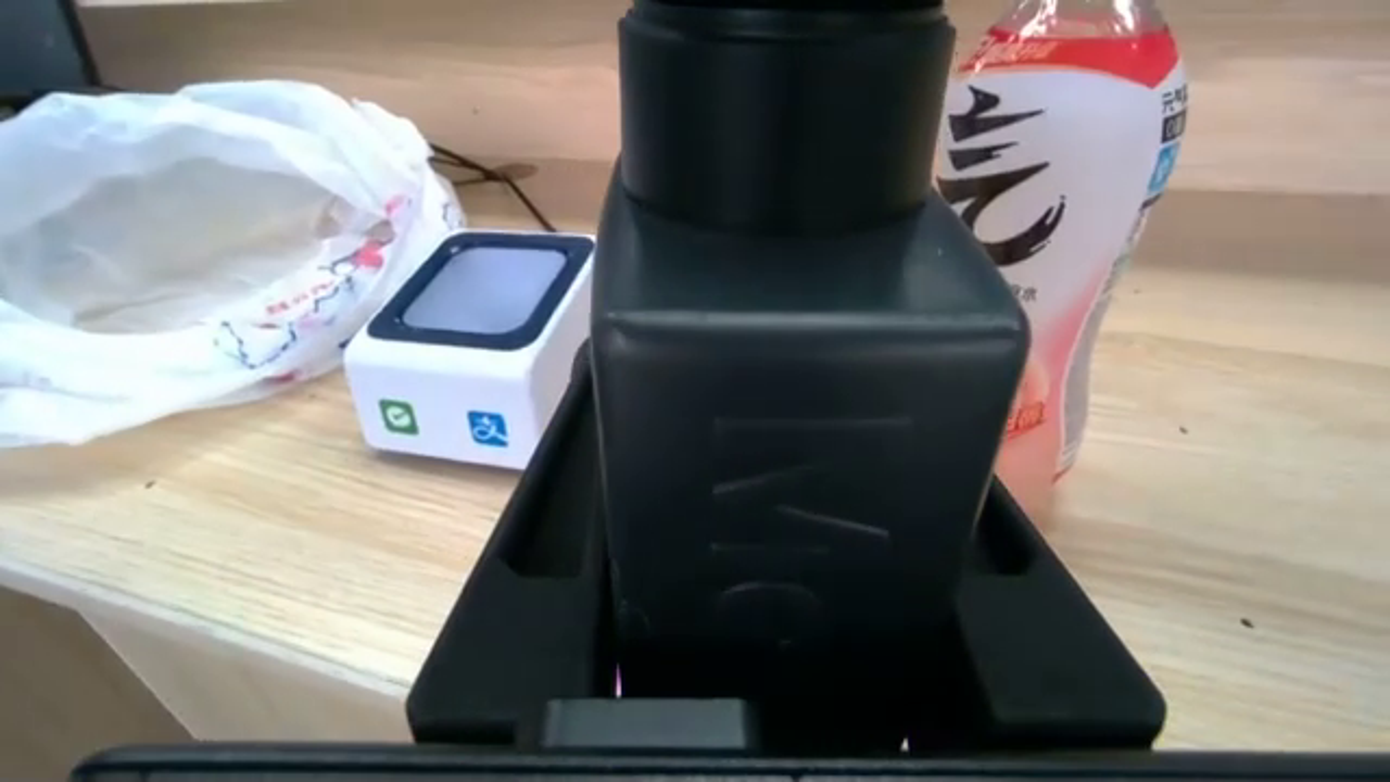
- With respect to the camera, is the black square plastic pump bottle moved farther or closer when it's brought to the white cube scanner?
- Farther
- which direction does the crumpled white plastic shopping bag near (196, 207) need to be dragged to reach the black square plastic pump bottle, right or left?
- Right
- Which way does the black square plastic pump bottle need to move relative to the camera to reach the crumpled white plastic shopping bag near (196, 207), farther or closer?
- Farther
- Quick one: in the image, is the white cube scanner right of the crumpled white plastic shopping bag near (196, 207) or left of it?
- Right
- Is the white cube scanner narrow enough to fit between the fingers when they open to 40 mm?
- No
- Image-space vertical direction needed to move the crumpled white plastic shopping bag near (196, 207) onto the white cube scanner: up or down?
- Down
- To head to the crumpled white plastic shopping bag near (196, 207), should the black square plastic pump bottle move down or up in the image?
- Up
